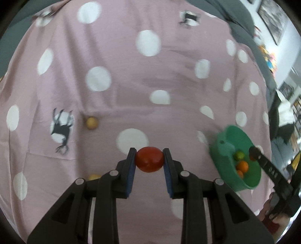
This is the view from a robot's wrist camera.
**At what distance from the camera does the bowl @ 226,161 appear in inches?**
7.6 in

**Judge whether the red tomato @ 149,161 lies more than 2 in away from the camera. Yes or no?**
yes

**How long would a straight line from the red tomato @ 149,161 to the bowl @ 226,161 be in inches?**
7.4 in

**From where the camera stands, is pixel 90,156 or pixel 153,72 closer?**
pixel 90,156

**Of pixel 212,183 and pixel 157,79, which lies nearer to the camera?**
pixel 212,183

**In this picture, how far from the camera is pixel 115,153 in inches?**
8.7 in

